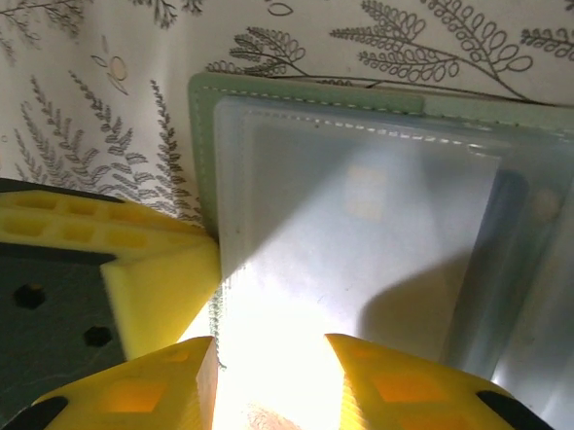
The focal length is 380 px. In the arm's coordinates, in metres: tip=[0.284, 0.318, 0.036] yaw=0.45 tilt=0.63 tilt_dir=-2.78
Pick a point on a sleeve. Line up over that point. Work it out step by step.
Sleeve: at (360, 229)
Spot straight below the gripper: (297, 324)
Gap right in the picture: about 0.015 m
Gap up in the picture: about 0.033 m
Picture right, in the arm's axes = (cos(yaw), sin(yaw)) = (cos(0.45), sin(0.45)) = (0.900, 0.435)
Picture up, in the arm's axes = (-sin(yaw), cos(yaw)) = (-0.435, 0.900)
Move = gap right * picture right + gap up * picture up = 0.015 * (0.900, 0.435) + 0.033 * (-0.435, 0.900) = (-0.001, 0.036) m
Target = tip + move = (0.284, 0.318) + (-0.001, 0.036) = (0.283, 0.354) m
Length of the move = sqrt((-0.001)^2 + 0.036^2) = 0.036 m
Already lined up (within 0.02 m)? 0.036 >= 0.02, so no
